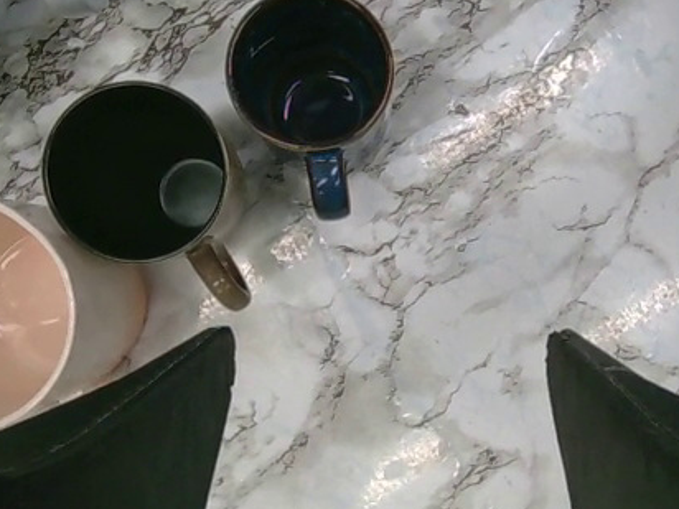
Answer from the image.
For this image, determine the depth of the spot at <74, 391>. Measure in millimetres.
Answer:
~285 mm.
How far back from the lens is the spot at <149, 351>? Measure in millimetres.
Answer:
~332 mm.
If I'm looking through this camera, how far away is the spot at <600, 455>? Measure in millimetres.
Answer:
~102 mm.
For this image, determine the depth of the spot at <572, 94>. Measure in millimetres.
Answer:
~321 mm.
Can you measure the spot at <628, 48> to the spot at <149, 351>? Measure in millimetres.
Answer:
~289 mm.
i need the depth for the spot at <661, 297>
Measure in millimetres.
Answer:
~318 mm.
